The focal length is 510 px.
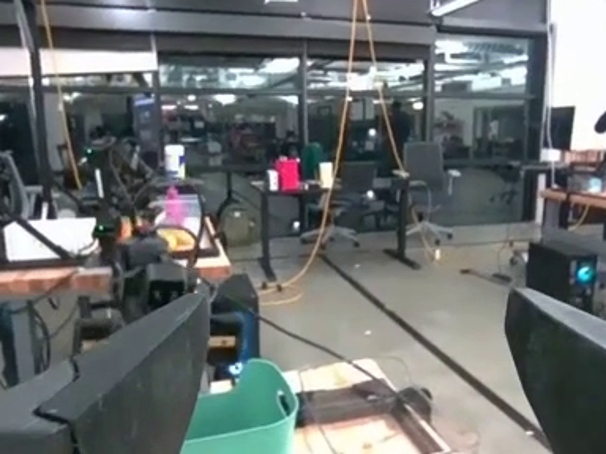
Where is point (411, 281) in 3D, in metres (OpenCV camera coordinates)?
(0.962, 0.481, 4.509)

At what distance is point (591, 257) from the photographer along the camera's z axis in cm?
338.5

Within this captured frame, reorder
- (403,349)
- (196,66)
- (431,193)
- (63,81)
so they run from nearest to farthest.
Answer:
(403,349) < (63,81) < (196,66) < (431,193)

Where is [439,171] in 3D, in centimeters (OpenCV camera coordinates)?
(136.0, -55.7, 505.1)

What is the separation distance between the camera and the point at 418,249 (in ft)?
17.783

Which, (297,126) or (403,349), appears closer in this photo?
(403,349)

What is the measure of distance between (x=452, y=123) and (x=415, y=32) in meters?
1.010

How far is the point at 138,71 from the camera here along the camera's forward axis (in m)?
4.458

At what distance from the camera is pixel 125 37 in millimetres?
4402

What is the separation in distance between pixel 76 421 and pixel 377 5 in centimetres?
531.9

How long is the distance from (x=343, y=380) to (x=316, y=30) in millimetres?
4353

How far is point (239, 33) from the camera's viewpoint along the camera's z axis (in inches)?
181.30

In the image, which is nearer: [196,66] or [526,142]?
[196,66]

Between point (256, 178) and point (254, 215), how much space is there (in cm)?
38.2

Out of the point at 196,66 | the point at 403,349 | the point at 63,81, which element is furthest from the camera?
the point at 196,66

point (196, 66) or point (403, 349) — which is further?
point (196, 66)

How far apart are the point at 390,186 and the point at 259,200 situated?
1.296 metres

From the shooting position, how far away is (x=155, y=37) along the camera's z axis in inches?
176.18

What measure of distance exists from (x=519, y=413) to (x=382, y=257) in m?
2.933

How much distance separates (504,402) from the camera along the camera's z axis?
2.472 metres

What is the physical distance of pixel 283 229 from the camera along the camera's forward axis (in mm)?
5260

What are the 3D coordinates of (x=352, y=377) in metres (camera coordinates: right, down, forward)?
(0.093, 0.280, 0.947)

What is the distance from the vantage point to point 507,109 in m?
5.449
